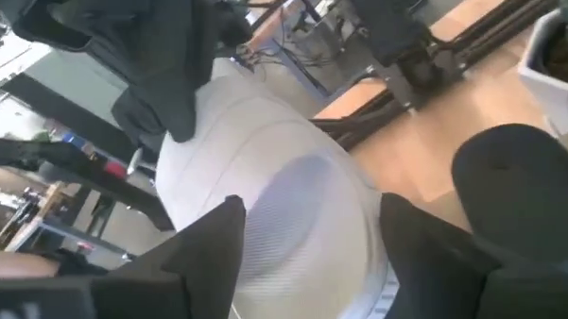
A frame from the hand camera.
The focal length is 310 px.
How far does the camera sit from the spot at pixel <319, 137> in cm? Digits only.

12.6

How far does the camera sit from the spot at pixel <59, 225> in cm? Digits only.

265.0

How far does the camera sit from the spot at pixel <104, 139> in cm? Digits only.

243.4

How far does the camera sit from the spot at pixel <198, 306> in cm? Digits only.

6.5

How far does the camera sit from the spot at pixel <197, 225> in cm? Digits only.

8.1

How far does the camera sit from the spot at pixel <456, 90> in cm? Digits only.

51.1

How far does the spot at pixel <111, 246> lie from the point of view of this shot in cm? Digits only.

287.9

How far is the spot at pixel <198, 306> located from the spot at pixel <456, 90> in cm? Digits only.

56.1

